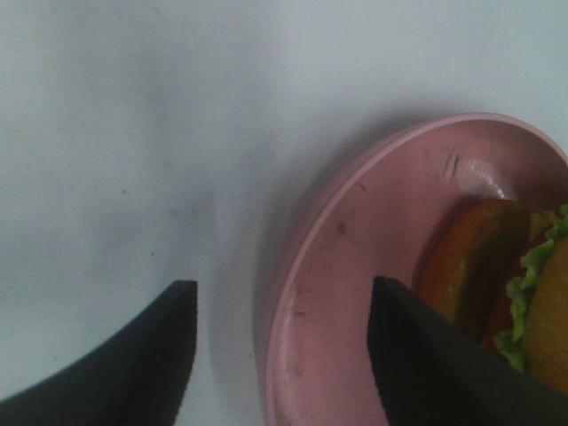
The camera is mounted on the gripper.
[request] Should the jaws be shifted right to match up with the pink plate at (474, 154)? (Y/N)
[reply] Y
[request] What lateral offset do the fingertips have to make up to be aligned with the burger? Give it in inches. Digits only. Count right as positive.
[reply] 4
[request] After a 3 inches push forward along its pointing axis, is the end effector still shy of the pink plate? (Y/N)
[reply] Y
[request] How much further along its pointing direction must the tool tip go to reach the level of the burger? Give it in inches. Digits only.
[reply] 3
